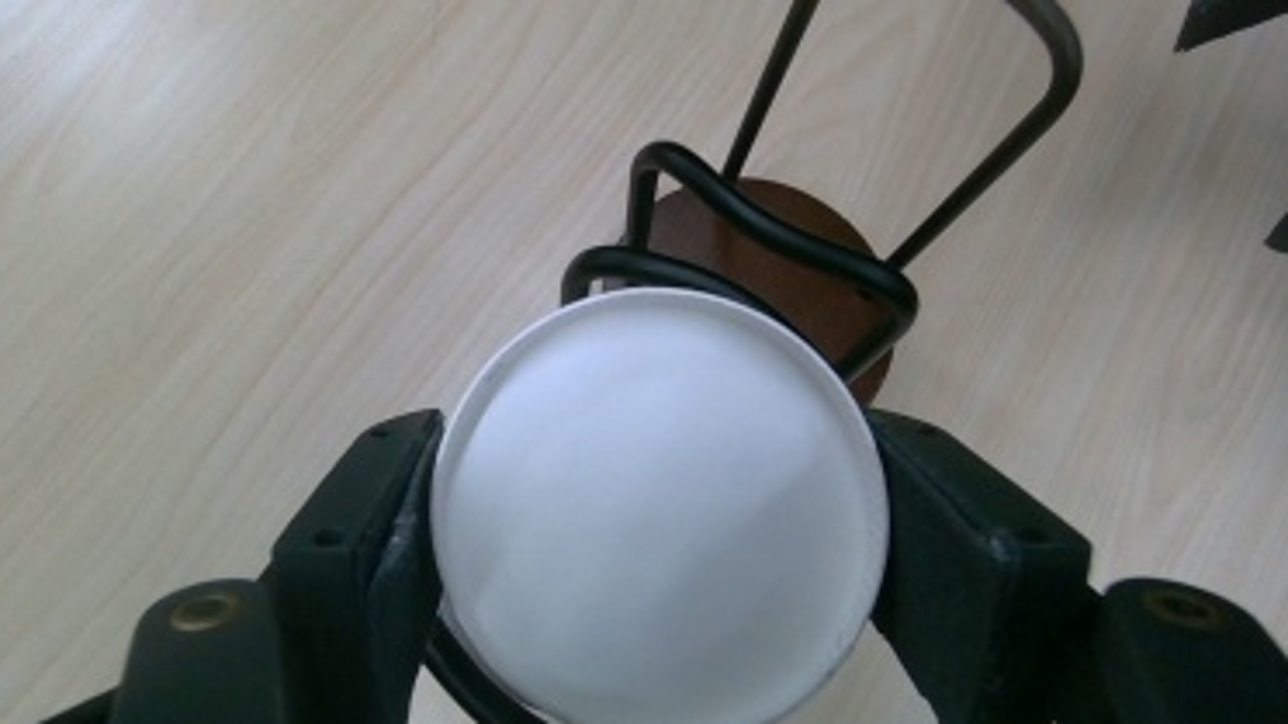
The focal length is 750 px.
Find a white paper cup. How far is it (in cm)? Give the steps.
Pixel: (659, 486)
Opposite edges: (434, 517), (884, 517)
Size in the image = 884 - 434 = 450 px
Real size ≈ 5.1 cm
Depth = focal length · real size / size in the image = 750 · 5.1 / 450 = 8.5 cm
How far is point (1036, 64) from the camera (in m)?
0.31
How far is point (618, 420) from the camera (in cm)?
8.6
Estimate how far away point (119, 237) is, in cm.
28.2
